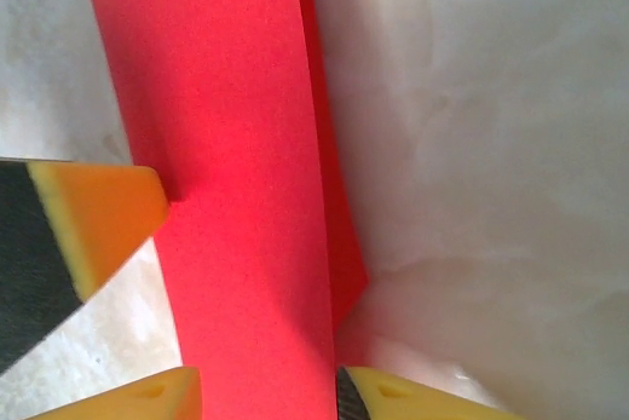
**Please find the distance between the red paper at [206, 17] and the gripper's fingertips. In cm, please. Just the number.**
9.0

